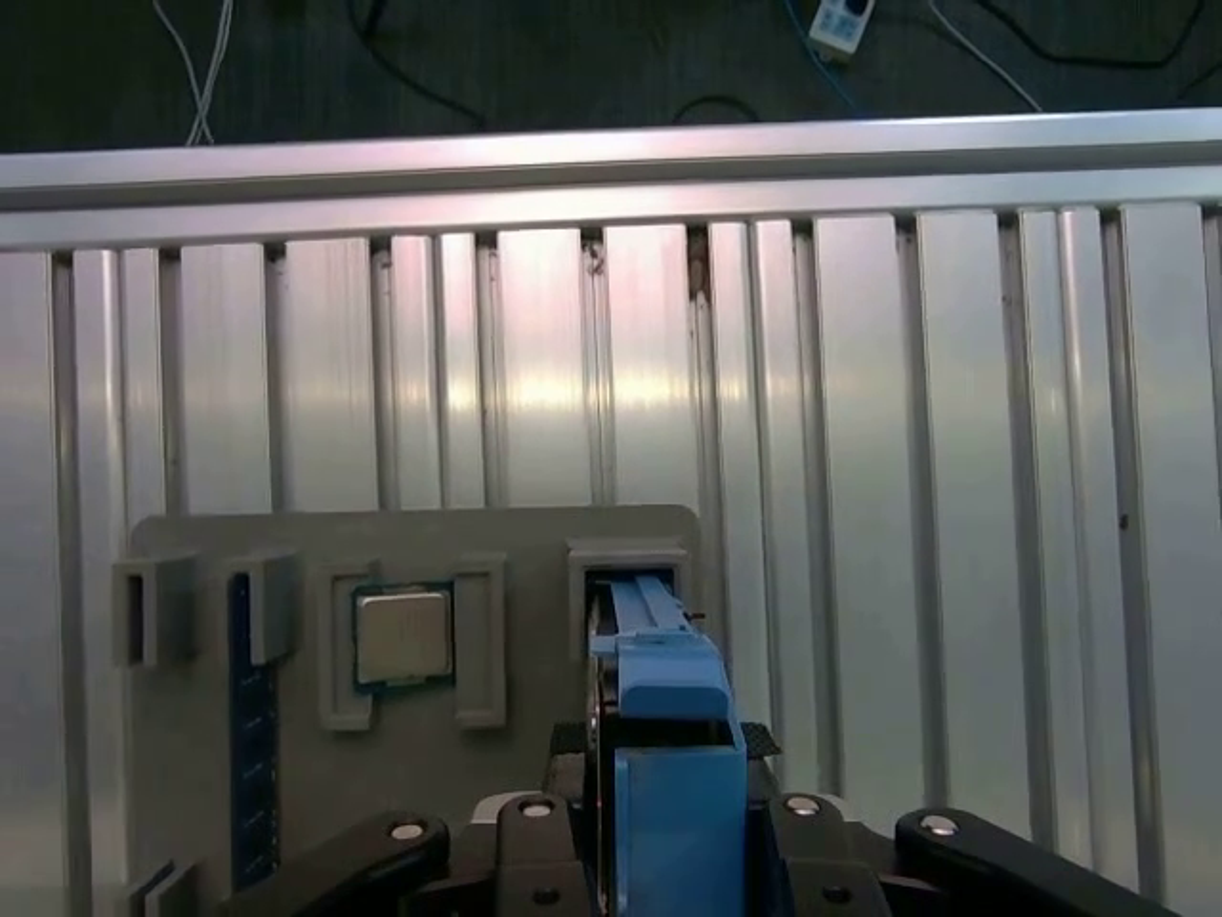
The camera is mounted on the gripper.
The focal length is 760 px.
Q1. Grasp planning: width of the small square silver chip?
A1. Roughly 3.2 centimetres.

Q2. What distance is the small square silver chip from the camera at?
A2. Roughly 26.3 centimetres.

